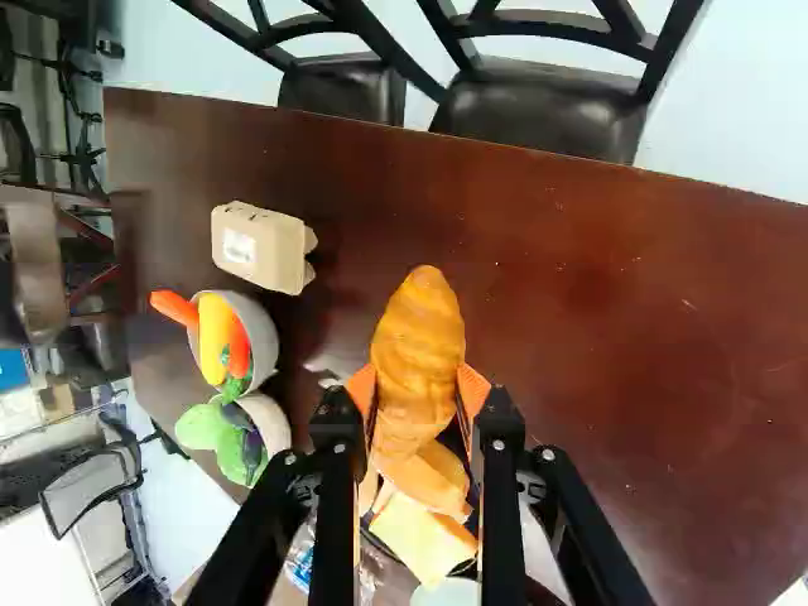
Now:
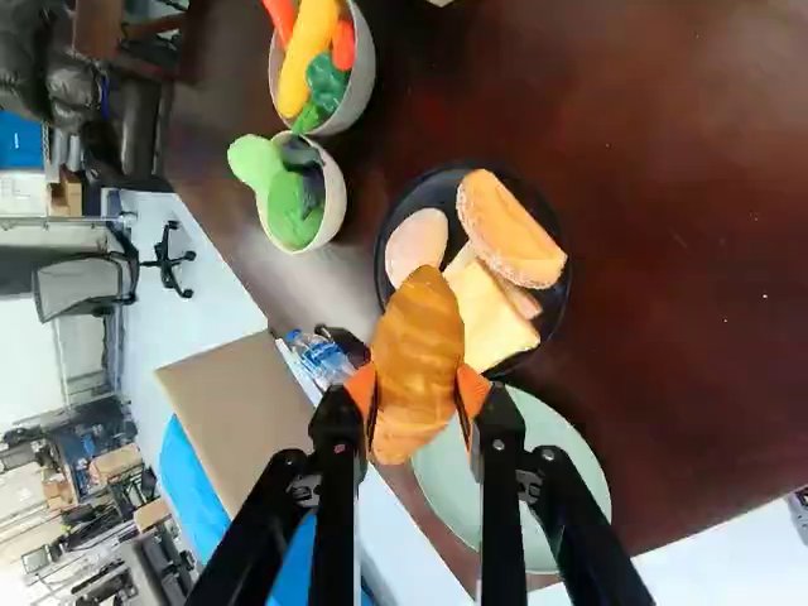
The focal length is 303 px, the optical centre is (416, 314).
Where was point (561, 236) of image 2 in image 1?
[457, 443]
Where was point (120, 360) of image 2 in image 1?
[144, 539]
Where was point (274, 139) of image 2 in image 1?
[212, 401]
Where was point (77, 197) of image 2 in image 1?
[67, 398]
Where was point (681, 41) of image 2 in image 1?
[475, 301]
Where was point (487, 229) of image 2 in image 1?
[392, 472]
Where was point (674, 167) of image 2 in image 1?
[511, 389]
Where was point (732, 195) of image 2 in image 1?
[560, 406]
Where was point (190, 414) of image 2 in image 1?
out of view
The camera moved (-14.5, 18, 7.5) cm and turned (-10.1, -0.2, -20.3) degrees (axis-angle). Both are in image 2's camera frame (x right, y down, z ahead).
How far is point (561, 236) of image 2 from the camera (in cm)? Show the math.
Match in image 1: (457, 443)
Lens distortion: small
With the camera's turn undone = (457, 443) rotated by (10.1, 0.2, 20.3) degrees = (420, 391)
Parallax in y = 391 - 236 = 155 px
Pixels from centre = 391 - 314 = 77 px
Depth = (focal length × move down - pixels from centre × move ahead) / parallax = (303 × 18 - 77 × 7.5) / 155 = (5454 - 577.5) / 155 = 4876.5 / 155 = 31.5 cm
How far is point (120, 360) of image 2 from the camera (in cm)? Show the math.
Match in image 1: (144, 539)
Lens distortion: too large to triangulate
Depth ≈ 439.5 cm
